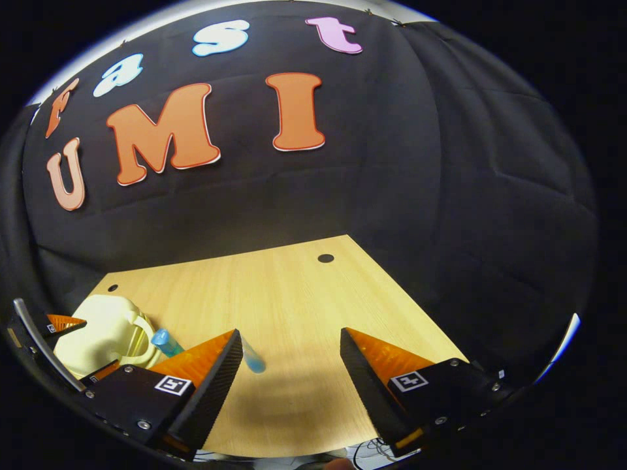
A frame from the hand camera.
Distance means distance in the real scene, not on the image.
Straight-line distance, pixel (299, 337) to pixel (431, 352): 286mm.
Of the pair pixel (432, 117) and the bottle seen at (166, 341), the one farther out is pixel (432, 117).
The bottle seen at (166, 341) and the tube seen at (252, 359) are 152mm apart.
